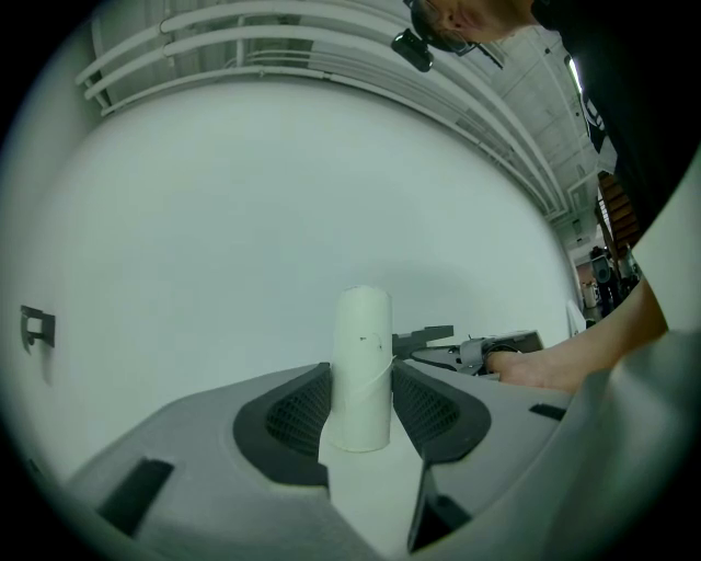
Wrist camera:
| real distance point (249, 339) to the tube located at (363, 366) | 25.3 centimeters |
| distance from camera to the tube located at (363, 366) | 10.0 centimeters |
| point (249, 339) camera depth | 25.6 centimeters |
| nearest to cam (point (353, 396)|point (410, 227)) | Point (353, 396) |
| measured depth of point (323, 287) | 32.6 centimeters |
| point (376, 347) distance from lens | 10.4 centimeters |
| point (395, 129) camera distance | 67.2 centimeters |
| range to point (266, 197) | 34.3 centimeters |
